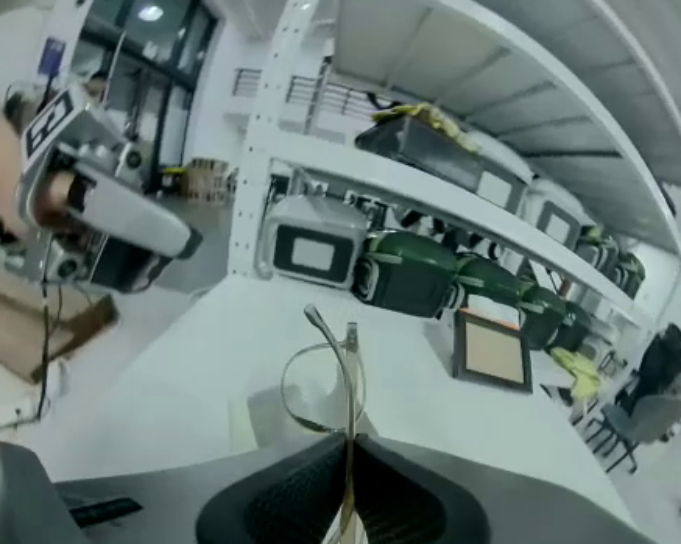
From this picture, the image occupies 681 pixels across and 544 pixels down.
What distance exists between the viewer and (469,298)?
364 millimetres

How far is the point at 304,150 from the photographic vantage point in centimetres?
40.0

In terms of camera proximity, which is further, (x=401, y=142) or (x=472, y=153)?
(x=472, y=153)

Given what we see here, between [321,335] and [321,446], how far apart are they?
231 mm

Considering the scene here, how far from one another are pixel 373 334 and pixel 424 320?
0.508ft

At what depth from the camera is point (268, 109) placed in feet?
1.229

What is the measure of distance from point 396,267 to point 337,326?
13.59 inches

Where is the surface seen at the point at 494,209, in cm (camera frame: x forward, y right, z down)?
(43.8, 31.8, -14.1)

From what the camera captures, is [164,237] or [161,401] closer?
[164,237]

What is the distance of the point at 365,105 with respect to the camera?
17.213 ft

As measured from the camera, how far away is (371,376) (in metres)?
0.261

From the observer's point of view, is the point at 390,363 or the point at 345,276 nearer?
the point at 390,363

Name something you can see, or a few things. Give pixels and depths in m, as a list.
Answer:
- case [259, 420]: 0.160 m

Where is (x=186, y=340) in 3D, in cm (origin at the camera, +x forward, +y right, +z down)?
(23.3, -17.5, 7.1)

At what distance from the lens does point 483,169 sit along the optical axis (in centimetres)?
60.5

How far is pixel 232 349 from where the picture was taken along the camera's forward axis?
24.2 cm

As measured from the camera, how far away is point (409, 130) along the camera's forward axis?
443 millimetres

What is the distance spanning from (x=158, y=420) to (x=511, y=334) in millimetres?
487
